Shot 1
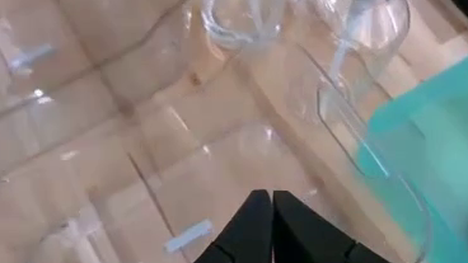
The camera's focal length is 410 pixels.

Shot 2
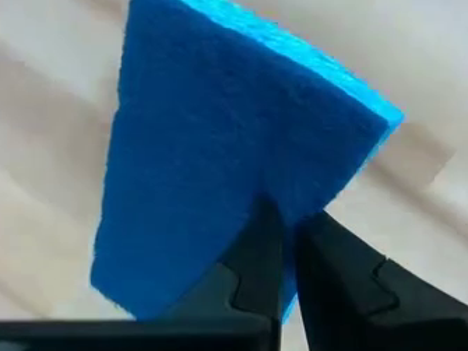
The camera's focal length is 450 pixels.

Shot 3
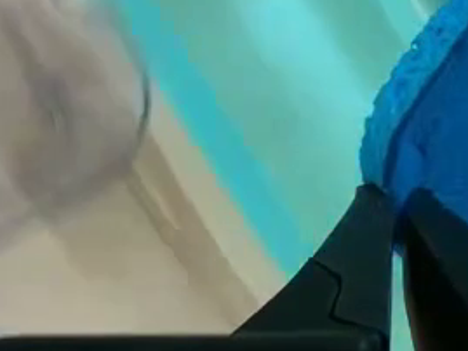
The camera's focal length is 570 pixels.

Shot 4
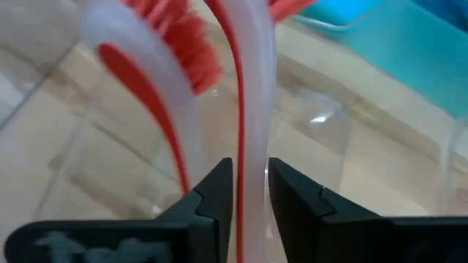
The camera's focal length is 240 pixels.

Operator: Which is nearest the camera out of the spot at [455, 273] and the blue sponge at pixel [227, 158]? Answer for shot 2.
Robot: blue sponge at pixel [227, 158]
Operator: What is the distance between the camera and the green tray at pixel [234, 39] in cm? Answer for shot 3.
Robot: 30.1
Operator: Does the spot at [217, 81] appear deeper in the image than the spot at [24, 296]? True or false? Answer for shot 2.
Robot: False.
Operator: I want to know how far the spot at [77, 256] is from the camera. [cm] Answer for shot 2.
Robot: 19.2
